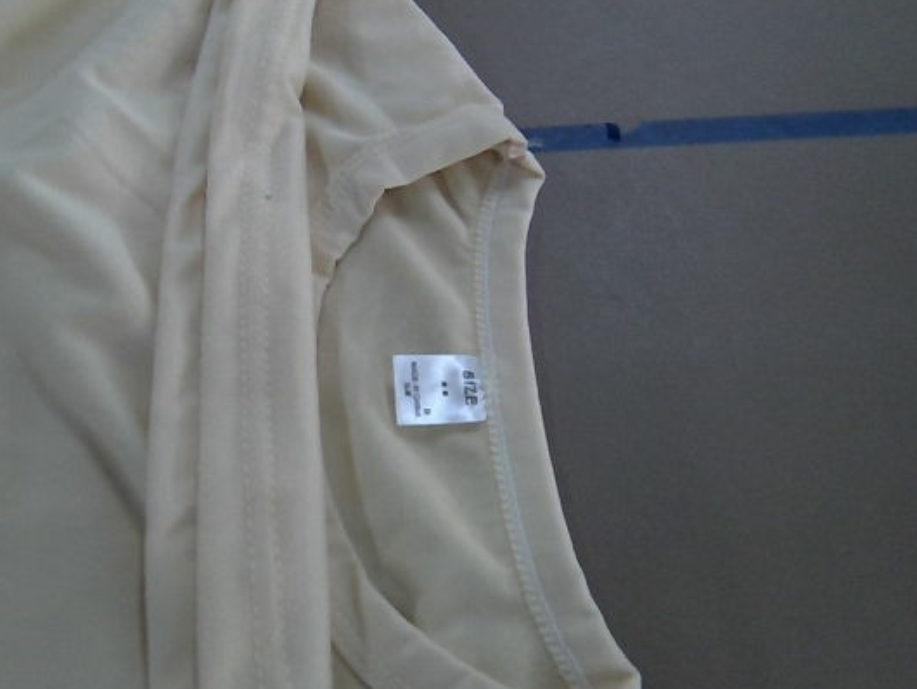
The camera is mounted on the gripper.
I'm about to grab the label at x=438, y=388. How wide is it?
1. 10.1 cm 2. 5.0 cm 3. 2.4 cm
3.
